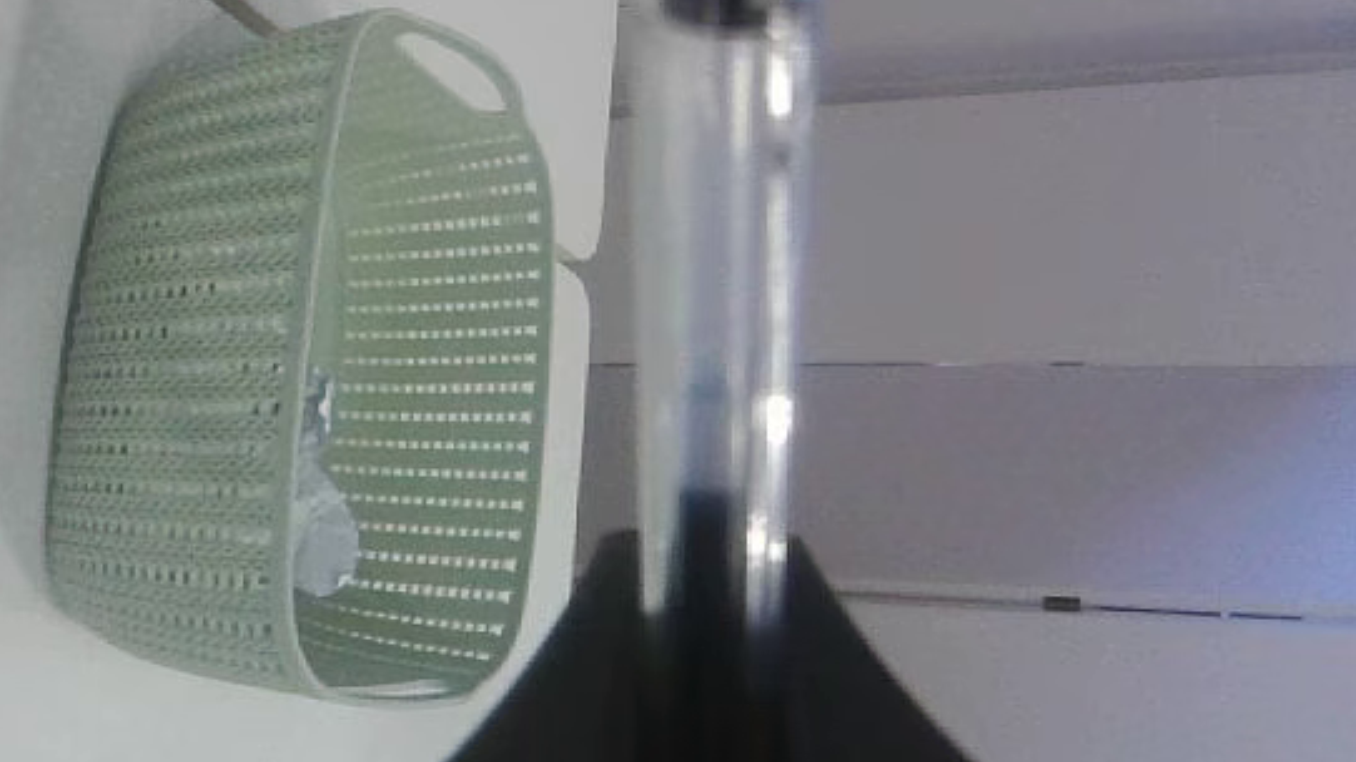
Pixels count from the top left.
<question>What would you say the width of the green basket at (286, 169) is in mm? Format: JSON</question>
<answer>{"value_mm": 170}</answer>
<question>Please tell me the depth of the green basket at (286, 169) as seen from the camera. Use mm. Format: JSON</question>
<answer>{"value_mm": 346}</answer>
